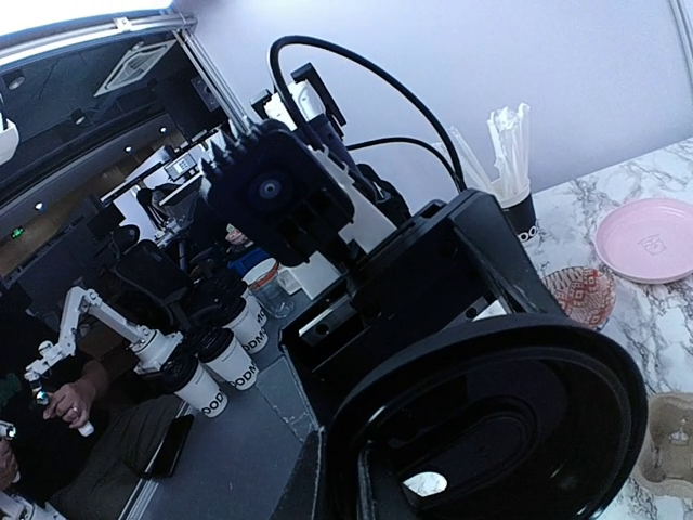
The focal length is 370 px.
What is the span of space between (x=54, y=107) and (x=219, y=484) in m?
4.71

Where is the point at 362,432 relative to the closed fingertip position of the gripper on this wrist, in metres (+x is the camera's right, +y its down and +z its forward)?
(0.004, -0.012, -0.014)

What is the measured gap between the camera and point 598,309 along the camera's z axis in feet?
1.31

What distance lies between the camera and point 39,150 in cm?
371.9

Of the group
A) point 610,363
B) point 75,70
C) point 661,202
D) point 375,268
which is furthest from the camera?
point 75,70

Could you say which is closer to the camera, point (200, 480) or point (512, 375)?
point (512, 375)

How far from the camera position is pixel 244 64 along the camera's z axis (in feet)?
2.52

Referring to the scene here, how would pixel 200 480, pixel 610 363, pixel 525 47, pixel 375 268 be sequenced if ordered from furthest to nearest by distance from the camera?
pixel 525 47 → pixel 200 480 → pixel 375 268 → pixel 610 363

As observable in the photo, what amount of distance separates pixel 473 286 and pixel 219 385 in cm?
74.2

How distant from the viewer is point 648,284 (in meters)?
0.39

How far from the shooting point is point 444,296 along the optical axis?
0.16m

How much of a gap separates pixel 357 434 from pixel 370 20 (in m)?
0.78

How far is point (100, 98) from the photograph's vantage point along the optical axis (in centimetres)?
389.0

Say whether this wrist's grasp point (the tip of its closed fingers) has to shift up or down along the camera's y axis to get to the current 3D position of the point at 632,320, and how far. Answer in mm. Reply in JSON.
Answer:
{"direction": "down", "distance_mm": 28}

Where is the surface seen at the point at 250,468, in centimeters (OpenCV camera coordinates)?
(-13.9, 33.6, 52.1)

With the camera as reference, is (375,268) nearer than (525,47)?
Yes

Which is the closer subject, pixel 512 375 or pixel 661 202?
pixel 512 375

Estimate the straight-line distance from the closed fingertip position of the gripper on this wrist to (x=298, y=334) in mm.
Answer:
80

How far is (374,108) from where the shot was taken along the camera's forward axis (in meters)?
0.77

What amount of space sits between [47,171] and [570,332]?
18.634ft

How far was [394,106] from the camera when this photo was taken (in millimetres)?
750

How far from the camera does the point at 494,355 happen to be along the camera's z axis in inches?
2.86

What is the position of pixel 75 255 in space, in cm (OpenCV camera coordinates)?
(-227.7, -2.2, 269.8)

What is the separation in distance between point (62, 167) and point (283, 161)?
554.8 cm

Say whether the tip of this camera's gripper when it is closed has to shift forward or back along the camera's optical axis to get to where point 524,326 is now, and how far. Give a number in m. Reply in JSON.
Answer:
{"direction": "back", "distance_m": 0.023}

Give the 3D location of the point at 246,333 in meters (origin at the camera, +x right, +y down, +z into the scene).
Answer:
(-0.198, 0.164, 0.786)

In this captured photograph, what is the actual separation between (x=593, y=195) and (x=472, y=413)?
27.86 inches
